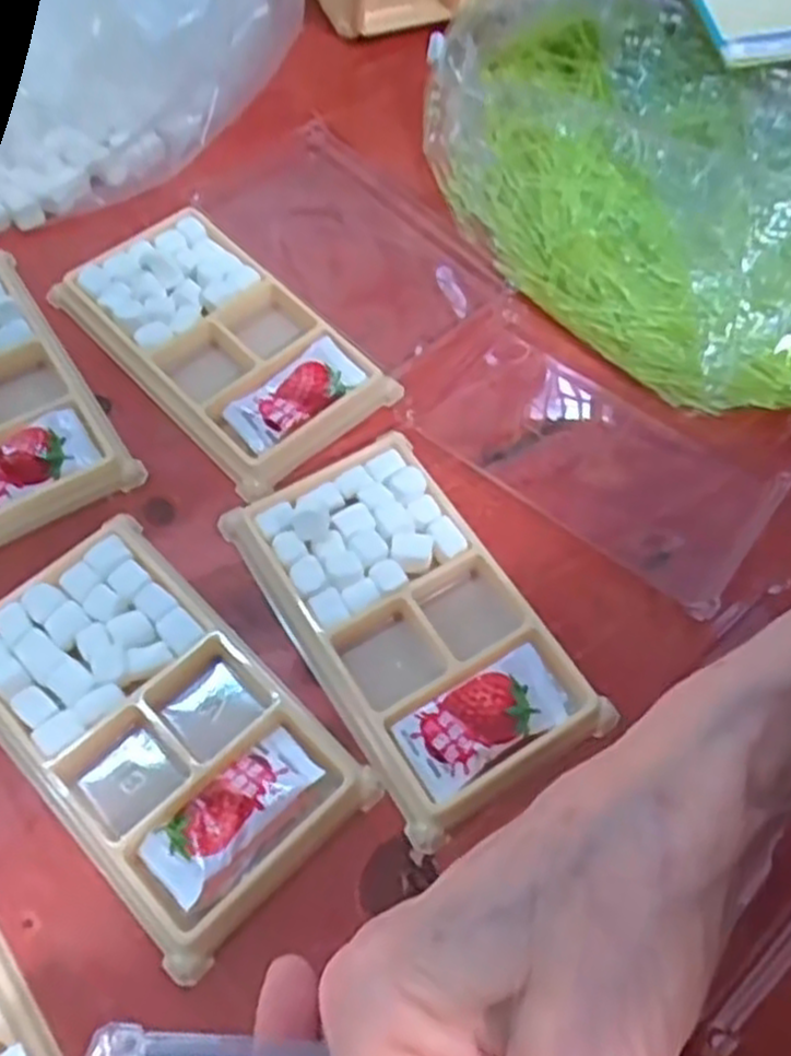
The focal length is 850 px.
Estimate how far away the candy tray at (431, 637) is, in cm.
29.6
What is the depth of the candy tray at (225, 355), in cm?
34.7
